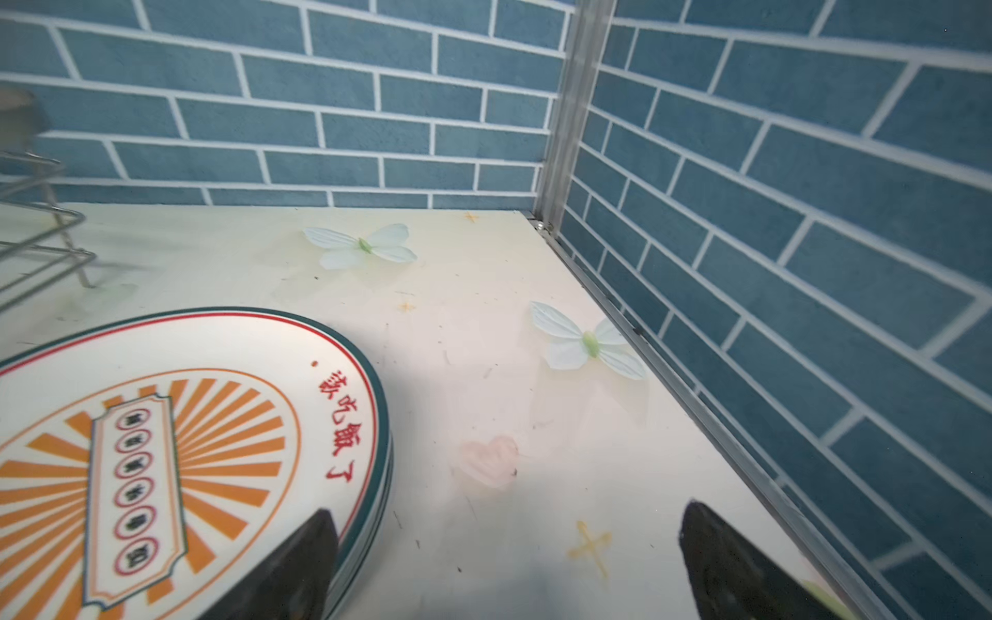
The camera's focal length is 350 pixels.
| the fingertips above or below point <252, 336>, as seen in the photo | Below. |
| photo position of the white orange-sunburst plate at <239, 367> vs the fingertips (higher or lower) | Higher. |
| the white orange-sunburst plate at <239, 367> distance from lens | 18.8 centimetres. |
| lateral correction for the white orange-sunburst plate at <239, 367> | Left. |
